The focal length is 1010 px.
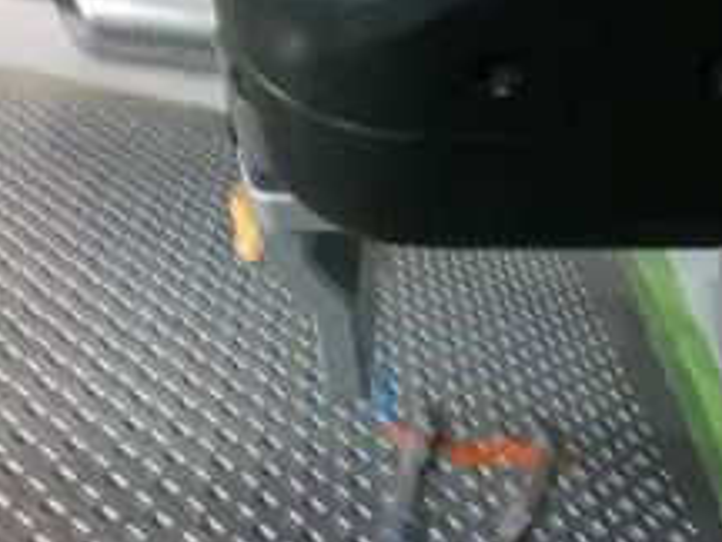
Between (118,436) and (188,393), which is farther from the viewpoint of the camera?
(188,393)

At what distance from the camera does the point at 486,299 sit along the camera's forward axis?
639 millimetres

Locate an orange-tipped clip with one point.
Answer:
[486,453]

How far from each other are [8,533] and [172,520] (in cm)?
5.9

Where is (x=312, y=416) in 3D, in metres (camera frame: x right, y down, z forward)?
(-0.023, 0.070, 0.490)

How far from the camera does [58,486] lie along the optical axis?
0.413 meters

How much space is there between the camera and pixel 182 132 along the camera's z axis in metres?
0.778

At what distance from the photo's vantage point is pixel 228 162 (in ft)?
2.459

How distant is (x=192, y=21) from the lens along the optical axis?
289mm

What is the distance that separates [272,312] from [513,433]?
151 mm

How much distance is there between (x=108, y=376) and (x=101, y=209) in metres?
0.179

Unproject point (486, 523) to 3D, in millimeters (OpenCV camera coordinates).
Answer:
(55, 112, 442)

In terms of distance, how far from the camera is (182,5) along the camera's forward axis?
0.288m

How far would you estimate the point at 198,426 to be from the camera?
46.5 centimetres

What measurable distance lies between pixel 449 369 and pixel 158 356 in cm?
15.4

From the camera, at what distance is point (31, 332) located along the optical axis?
19.88 inches

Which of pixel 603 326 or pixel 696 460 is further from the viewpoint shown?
pixel 603 326

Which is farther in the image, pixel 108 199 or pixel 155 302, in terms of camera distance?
pixel 108 199
